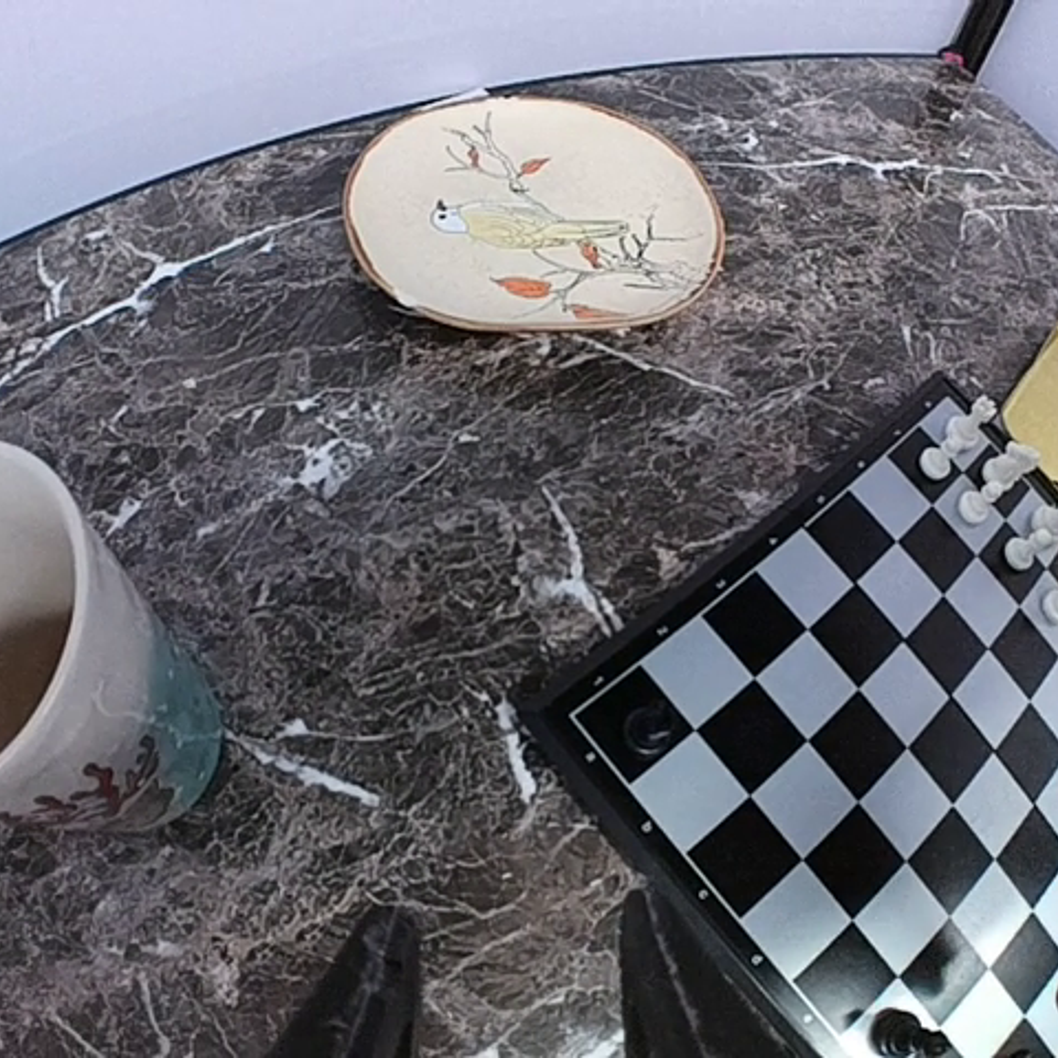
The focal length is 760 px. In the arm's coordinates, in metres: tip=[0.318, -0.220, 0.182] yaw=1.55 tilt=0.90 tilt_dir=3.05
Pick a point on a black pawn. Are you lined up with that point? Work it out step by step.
Black pawn: at (898, 1026)
Spot straight below the gripper: (477, 911)
Error right in the image ~ 0.151 m
Error up in the image ~ -0.058 m
Image right, in the arm's axes = (cos(yaw), sin(yaw)) = (cos(1.55), sin(1.55)) = (0.021, 1.000)
Image up, in the arm's axes = (-sin(yaw), cos(yaw)) = (-1.000, 0.021)
Move = error right * image right + error up * image up = 0.151 * (0.021, 1.000) + (-0.058) * (-1.000, 0.021) = (0.061, 0.150) m
New position = tip + move = (0.318, -0.220) + (0.061, 0.150) = (0.379, -0.070) m
Length of the move = sqrt(0.061**2 + 0.150**2) = 0.162 m
Lined up (within 0.02 m)? 0.162 >= 0.02, so no
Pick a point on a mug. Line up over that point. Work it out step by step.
Mug: at (1, 677)
Spot straight below the gripper: (477, 911)
Error right in the image ~ -0.164 m
Error up in the image ~ 0.062 m
Image right, in the arm's axes = (cos(yaw), sin(yaw)) = (cos(1.55), sin(1.55)) = (0.021, 1.000)
Image up, in the arm's axes = (-sin(yaw), cos(yaw)) = (-1.000, 0.021)
Move = error right * image right + error up * image up = -0.164 * (0.021, 1.000) + 0.062 * (-1.000, 0.021) = (-0.065, -0.163) m
New position = tip + move = (0.318, -0.220) + (-0.065, -0.163) = (0.253, -0.383) m
Length of the move = sqrt((-0.065)**2 + (-0.163)**2) = 0.175 m
Already lined up (within 0.02 m)? 0.175 >= 0.02, so no
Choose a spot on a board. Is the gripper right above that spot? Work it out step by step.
Board: at (898, 803)
Spot straight below the gripper: (477, 911)
Error right in the image ~ 0.158 m
Error up in the image ~ 0.028 m
Image right, in the arm's axes = (cos(yaw), sin(yaw)) = (cos(1.55), sin(1.55)) = (0.021, 1.000)
Image up, in the arm's axes = (-sin(yaw), cos(yaw)) = (-1.000, 0.021)
Move = error right * image right + error up * image up = 0.158 * (0.021, 1.000) + 0.028 * (-1.000, 0.021) = (-0.025, 0.159) m
New position = tip + move = (0.318, -0.220) + (-0.025, 0.159) = (0.293, -0.061) m
Length of the move = sqrt((-0.025)**2 + 0.159**2) = 0.161 m
Lined up (within 0.02 m)? 0.161 >= 0.02, so no
